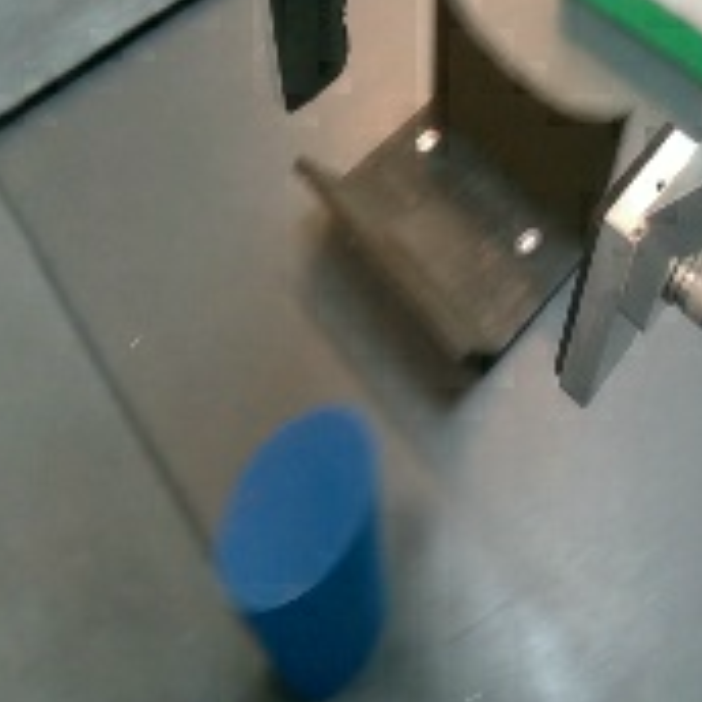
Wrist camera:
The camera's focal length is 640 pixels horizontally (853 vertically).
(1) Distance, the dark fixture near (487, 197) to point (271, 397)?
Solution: Straight line: 14.2 centimeters.
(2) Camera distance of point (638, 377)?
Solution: Estimated at 30.1 centimeters.
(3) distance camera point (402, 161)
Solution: Approximately 36.0 centimeters.
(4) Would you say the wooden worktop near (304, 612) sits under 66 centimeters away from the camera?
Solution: This photo doesn't show any wooden worktop.
